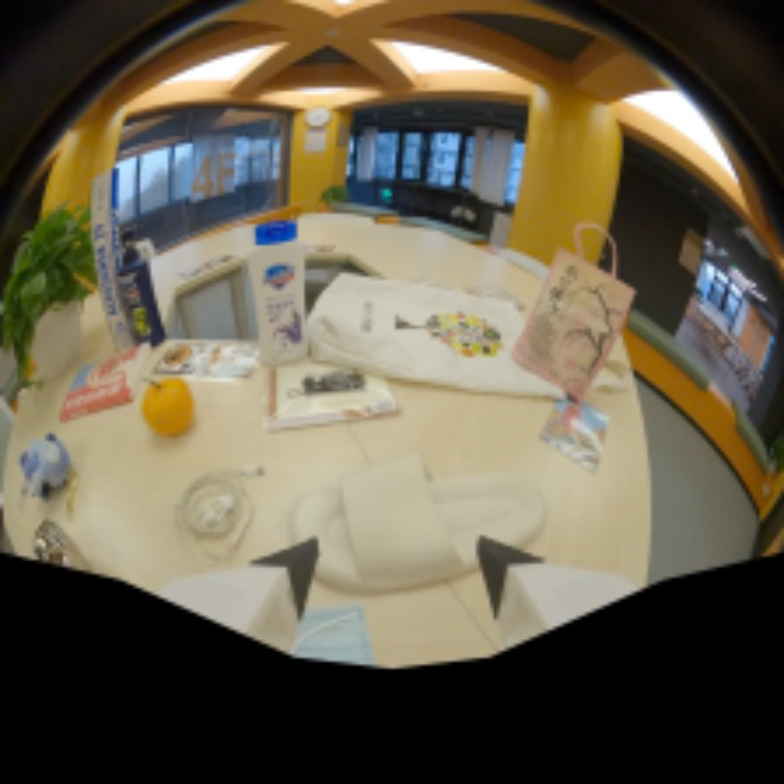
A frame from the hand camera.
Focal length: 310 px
(1) Making a collage where they overlap and the real depth order is kept, which of the magazine at pixel column 327, row 397 or the white slipper at pixel column 400, row 519 goes in front?
Solution: the white slipper
(2) Reading the picture like a line of English text, which of the white slipper at pixel column 400, row 519 or the tall white bottle at pixel column 281, row 295 would you reach first?
Solution: the tall white bottle
(3) Would tapping the paper bag at pixel column 572, row 323 from the right move it closer to the middle of the image?
Solution: yes
(4) If a sonar at the camera pinged, whose echo would come back first, the magazine at pixel column 327, row 397 or the white slipper at pixel column 400, row 519?
Solution: the white slipper
